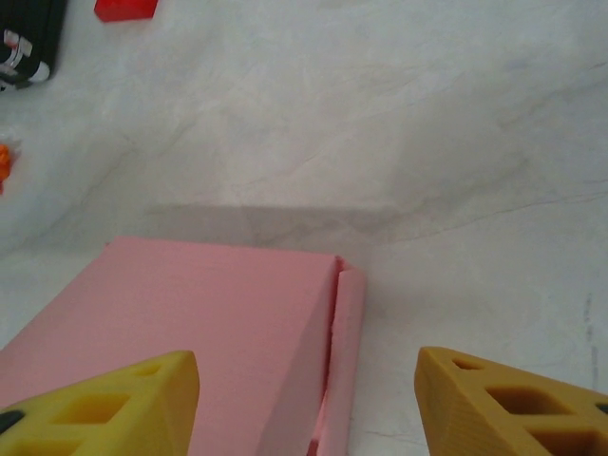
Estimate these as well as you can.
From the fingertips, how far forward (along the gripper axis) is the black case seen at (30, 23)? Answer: roughly 0.313 m
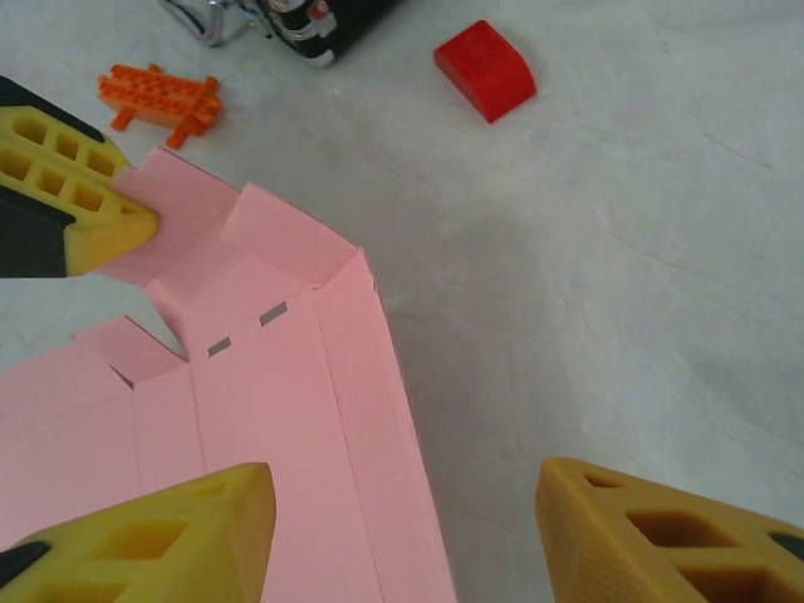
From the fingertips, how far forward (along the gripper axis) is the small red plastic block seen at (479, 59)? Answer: roughly 0.239 m
